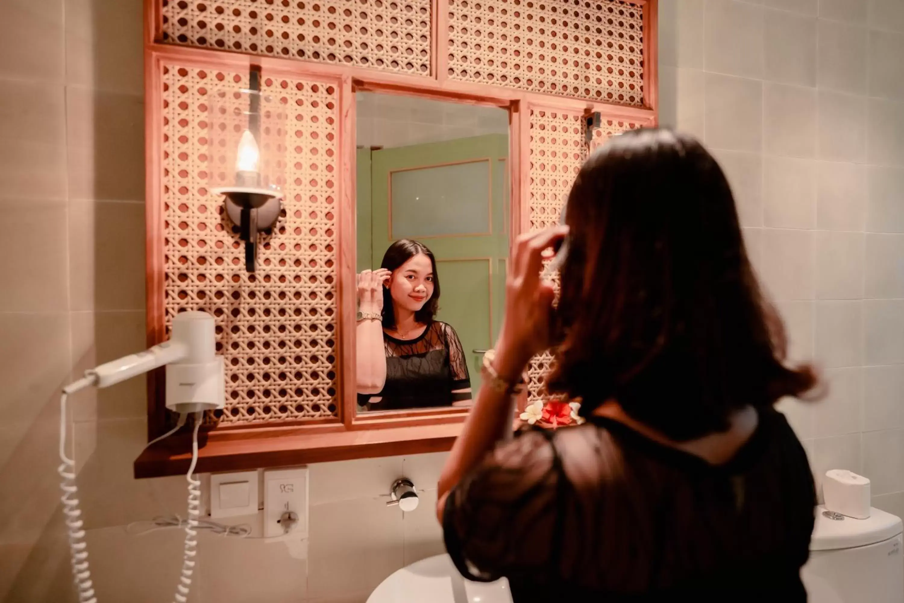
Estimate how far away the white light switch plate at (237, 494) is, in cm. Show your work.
Endpoints: (209, 494), (258, 494)
Real size ≈ 8.7 cm
Size in pixels = 258 − 209 = 49 px
Focal length ≈ 500 px
Depth = focal length × real size ÷ size in pixels = 500 × 8.7 ÷ 49 = 88.8 cm
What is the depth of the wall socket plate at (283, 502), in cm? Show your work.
Endpoints: (286, 469), (286, 534)
Real size ≈ 12.0 cm
Size in pixels = 534 − 469 = 65 px
Depth = focal length × real size ÷ size in pixels = 500 × 12.0 ÷ 65 = 92.3 cm
